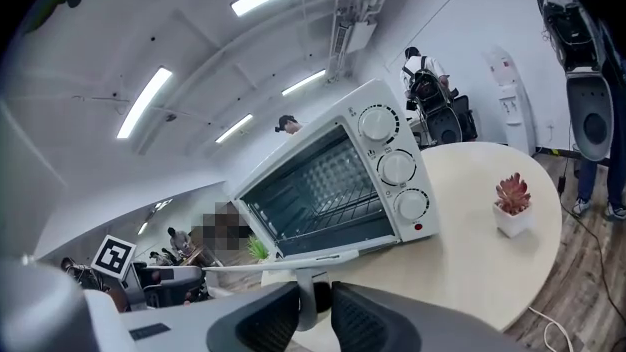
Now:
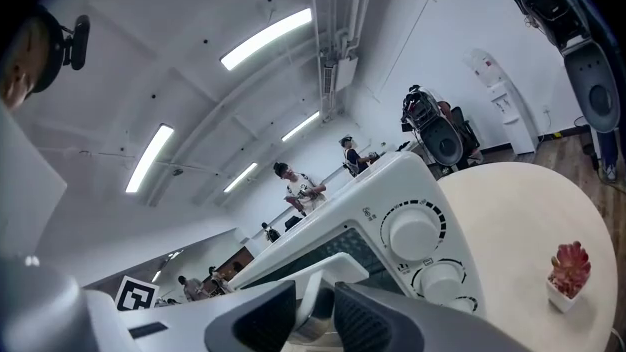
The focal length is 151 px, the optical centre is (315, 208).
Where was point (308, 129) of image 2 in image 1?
[311, 87]
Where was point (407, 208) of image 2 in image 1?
[375, 108]
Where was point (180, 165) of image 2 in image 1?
[174, 111]
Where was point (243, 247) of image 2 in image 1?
[230, 202]
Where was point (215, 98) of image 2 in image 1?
[218, 43]
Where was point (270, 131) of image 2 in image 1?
[270, 83]
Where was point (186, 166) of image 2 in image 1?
[180, 112]
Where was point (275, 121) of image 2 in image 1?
[277, 73]
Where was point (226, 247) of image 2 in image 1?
[213, 200]
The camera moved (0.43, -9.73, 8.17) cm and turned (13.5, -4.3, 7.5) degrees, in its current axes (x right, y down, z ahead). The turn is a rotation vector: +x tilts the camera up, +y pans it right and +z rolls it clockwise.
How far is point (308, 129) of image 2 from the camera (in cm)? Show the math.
In image 1: (311, 87)
Lens distortion: too large to triangulate
Depth ≈ 480.5 cm
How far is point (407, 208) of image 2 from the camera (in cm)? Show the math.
In image 1: (375, 108)
Lens distortion: too large to triangulate
Depth ≈ 10.8 cm
